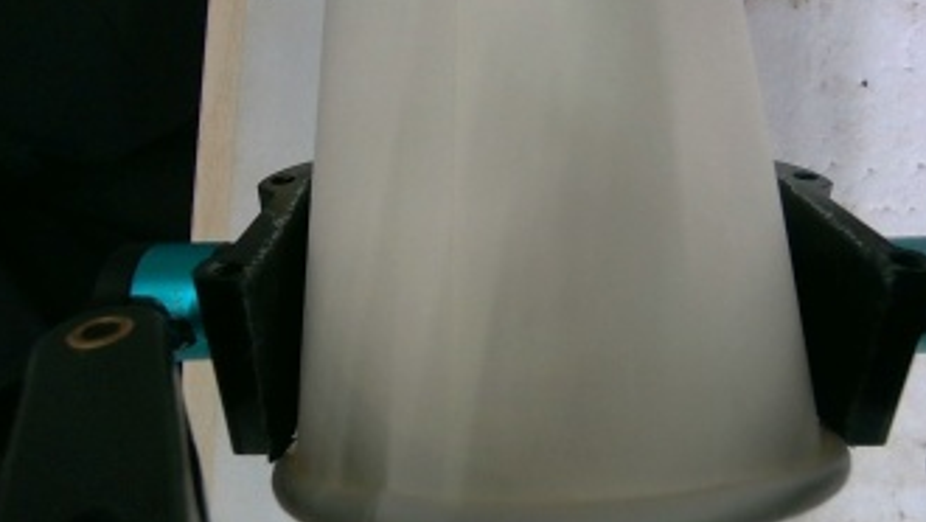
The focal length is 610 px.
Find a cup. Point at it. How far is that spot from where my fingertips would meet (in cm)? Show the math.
Where the fingertips would meet: pixel (535, 267), depth ~ 11.2 cm
Cup: pixel (545, 220), depth ~ 6.7 cm
Forward = object depth - fingertip depth = 6.7 - 11.2 = -4.5 cm
Right of the fingertips ~ -0.2 cm
Down from the fingertips ~ -0.8 cm
Total distance = sqrt(forward**2 + right**2 + down**2) = sqrt((-4.5)**2 + (-0.2)**2 + (-0.8)**2) = 4.6 cm
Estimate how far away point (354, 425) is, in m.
0.068
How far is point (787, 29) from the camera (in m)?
0.174
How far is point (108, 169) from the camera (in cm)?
30.6
